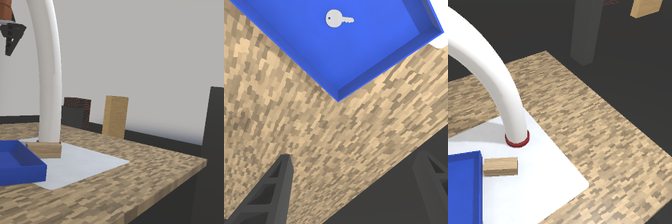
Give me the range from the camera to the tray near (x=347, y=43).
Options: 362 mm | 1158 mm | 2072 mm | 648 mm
362 mm
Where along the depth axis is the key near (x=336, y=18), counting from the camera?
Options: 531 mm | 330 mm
330 mm
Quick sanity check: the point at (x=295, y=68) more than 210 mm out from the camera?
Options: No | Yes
Yes
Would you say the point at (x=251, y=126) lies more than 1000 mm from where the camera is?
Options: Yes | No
No
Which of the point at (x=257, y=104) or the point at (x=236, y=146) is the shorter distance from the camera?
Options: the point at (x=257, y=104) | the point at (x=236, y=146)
the point at (x=257, y=104)
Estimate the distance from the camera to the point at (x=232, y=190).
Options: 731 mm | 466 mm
731 mm
